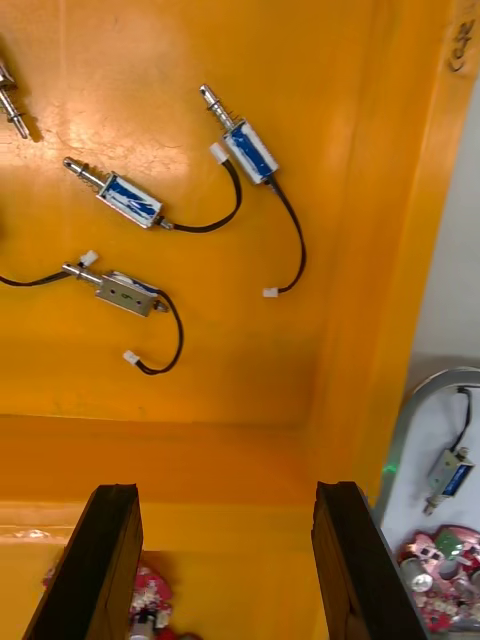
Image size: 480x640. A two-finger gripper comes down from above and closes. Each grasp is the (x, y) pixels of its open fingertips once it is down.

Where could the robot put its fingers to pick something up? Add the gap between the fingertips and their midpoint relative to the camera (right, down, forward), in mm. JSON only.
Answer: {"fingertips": [[190, 157], [306, 162]], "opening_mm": 61, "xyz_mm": [10, -78, 205]}

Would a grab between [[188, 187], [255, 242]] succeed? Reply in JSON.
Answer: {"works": true}

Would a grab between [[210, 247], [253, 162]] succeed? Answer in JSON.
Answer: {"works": false, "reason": "blocked"}

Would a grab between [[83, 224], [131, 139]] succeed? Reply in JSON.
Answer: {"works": true}

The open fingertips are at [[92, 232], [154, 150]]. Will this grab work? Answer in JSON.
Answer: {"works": true}

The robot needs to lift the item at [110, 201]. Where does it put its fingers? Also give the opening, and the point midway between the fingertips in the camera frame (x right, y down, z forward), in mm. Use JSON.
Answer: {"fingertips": [[104, 223], [139, 161]], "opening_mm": 37, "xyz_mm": [-57, -62, 206]}

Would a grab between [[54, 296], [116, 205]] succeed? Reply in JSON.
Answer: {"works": false, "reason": "slips"}

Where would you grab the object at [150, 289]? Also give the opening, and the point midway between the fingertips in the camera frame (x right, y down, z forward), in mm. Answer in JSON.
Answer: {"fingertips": [[116, 321], [165, 265]], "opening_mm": 44, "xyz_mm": [-51, -9, 223]}

